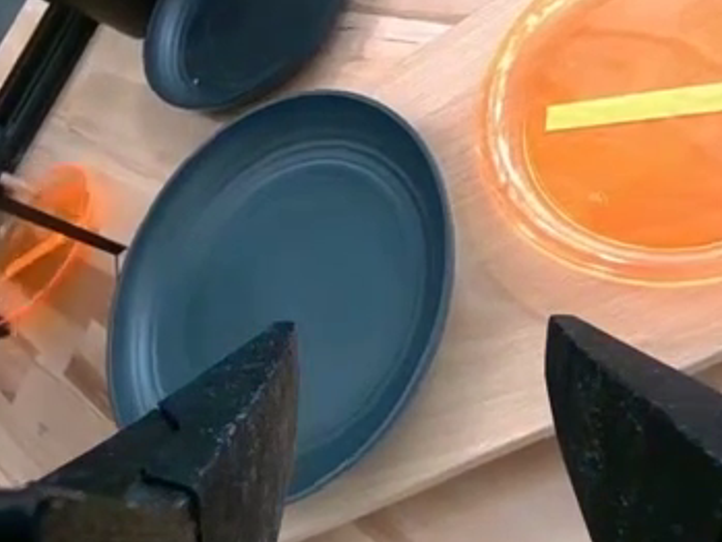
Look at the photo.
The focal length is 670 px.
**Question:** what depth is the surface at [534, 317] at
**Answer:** 26.1 centimetres.

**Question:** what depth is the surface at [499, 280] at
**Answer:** 27.4 centimetres.

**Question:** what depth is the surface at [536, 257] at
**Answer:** 26.9 centimetres.

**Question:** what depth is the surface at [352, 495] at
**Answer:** 27.8 centimetres.

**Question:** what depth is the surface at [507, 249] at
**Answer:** 27.6 centimetres.

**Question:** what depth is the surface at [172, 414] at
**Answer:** 7.3 centimetres.

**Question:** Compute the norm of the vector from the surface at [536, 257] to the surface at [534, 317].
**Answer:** 2.5 centimetres.

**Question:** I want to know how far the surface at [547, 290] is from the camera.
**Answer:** 26.2 centimetres.

